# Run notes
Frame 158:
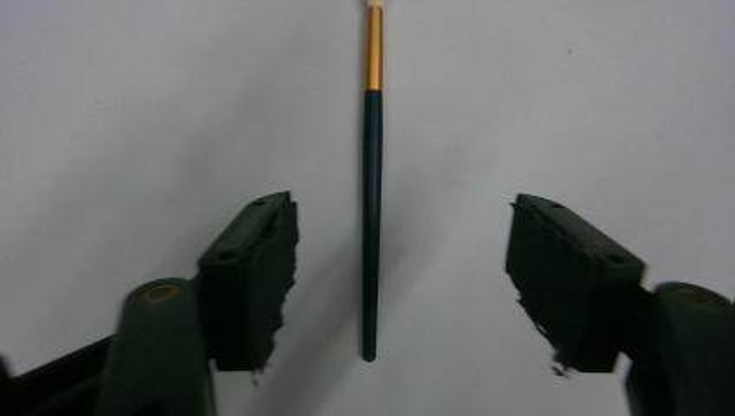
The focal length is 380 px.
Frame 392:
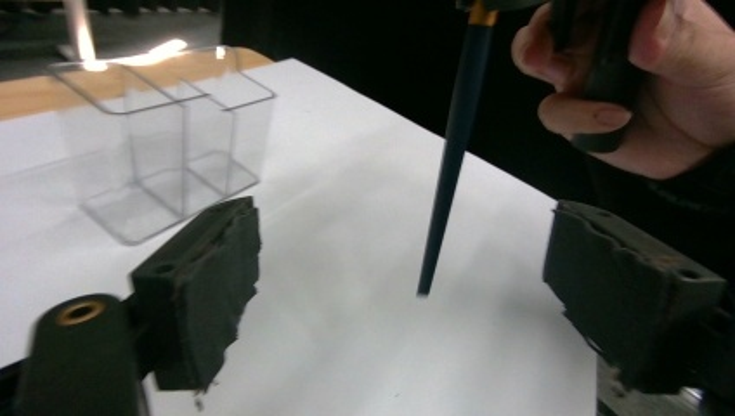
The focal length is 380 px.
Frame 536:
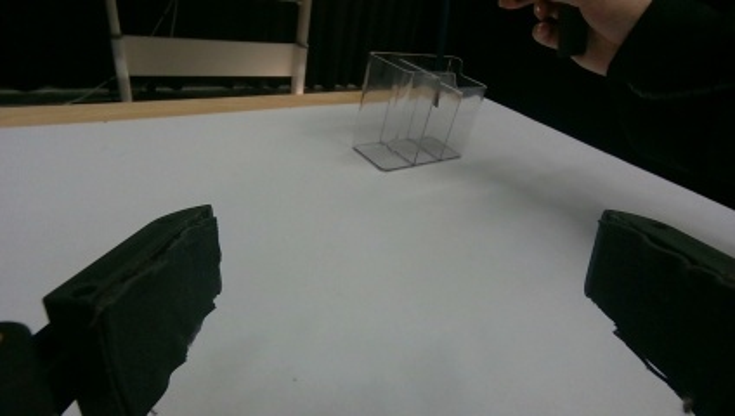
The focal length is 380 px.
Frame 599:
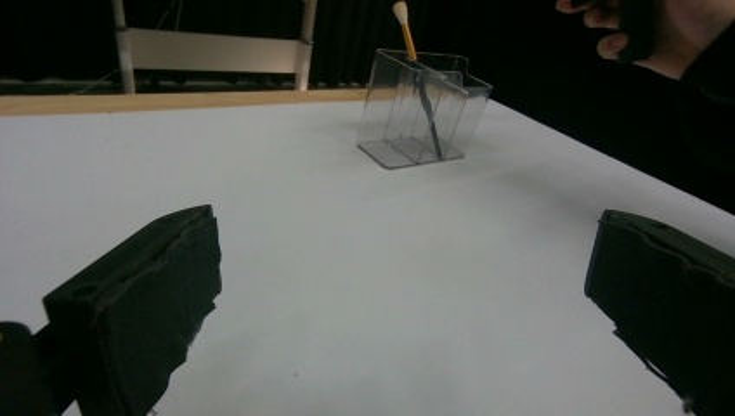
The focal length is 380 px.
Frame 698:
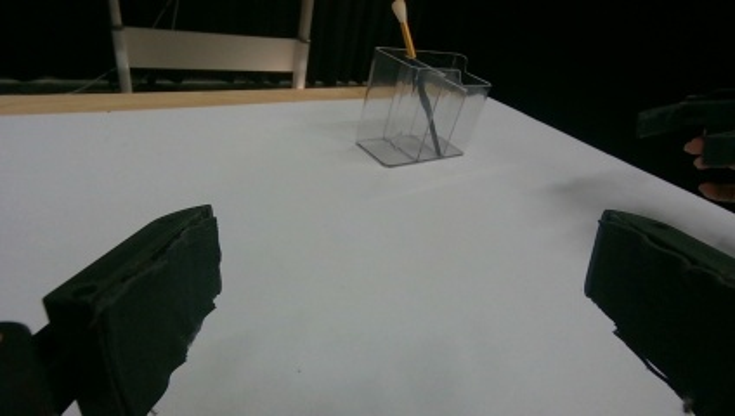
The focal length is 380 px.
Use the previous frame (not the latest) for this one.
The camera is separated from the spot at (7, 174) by 25 centimeters.
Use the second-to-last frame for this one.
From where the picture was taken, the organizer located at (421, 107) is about 36 centimeters away.
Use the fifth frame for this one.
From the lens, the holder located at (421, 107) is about 36 centimeters away.
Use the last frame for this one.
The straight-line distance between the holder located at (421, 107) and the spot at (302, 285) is 22 centimeters.
